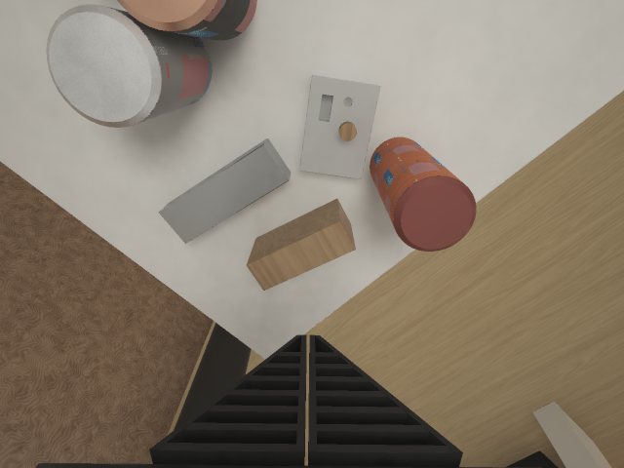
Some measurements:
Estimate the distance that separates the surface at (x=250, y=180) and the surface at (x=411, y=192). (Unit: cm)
16.2 cm.

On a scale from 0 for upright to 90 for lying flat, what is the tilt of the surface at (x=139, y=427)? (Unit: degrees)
0 deg.

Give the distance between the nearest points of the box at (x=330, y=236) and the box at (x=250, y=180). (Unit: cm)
4.0 cm.

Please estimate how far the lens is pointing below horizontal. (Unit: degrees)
65 deg.

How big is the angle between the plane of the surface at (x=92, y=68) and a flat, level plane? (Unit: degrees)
0 deg.

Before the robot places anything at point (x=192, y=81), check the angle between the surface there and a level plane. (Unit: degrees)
90 deg.

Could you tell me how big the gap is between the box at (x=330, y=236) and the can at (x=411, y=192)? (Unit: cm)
4.0 cm.

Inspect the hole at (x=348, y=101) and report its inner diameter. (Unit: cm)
0.8 cm.

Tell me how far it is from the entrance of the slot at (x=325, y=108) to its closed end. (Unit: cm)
0.9 cm.

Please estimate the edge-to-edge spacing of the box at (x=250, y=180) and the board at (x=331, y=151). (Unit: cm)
1.0 cm.

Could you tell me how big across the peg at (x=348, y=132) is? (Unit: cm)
1.5 cm.

